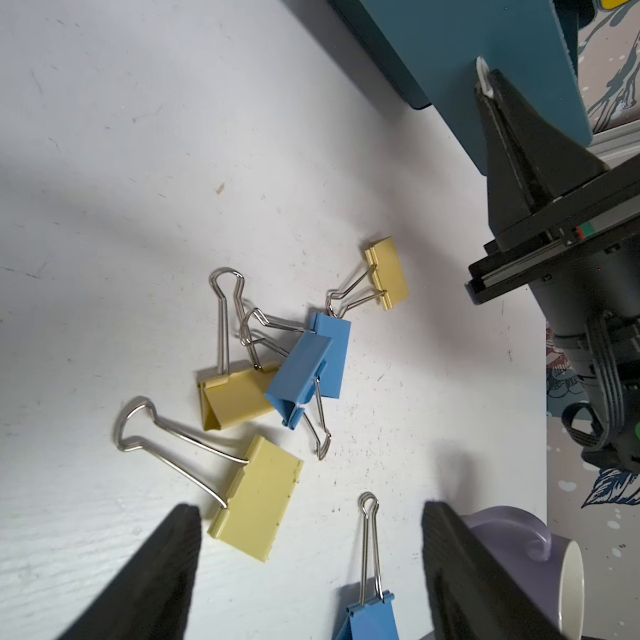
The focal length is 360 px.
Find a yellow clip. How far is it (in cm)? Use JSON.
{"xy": [381, 254], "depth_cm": 29.0}
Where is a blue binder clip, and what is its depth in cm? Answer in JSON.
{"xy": [374, 616], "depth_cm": 25.5}
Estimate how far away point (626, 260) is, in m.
0.161
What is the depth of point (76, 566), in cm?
15.1
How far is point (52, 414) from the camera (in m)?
0.148
